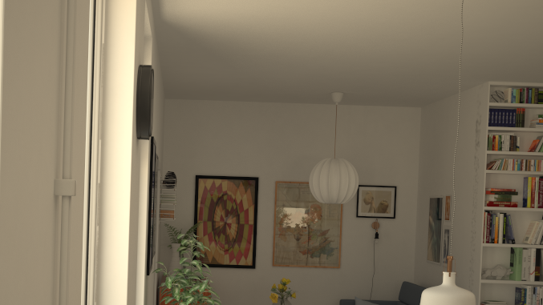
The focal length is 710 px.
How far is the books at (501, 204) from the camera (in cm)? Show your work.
Opposite edges: (485, 203), (517, 205)
Real span ≈ 31.2 cm
Span in pixels = sqrt((517 - 485)^2 + (205 - 203)^2) = 32 px
Depth = focal length * real span / span in pixels = 710 * 31.2 / 32 = 692.2 cm
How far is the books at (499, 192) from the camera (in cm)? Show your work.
Opposite edges: (485, 191), (517, 192)
Real span ≈ 31.6 cm
Span in pixels = sqrt((517 - 485)^2 + (192 - 191)^2) = 32 px
Depth = focal length * real span / span in pixels = 710 * 31.6 / 32 = 701.1 cm
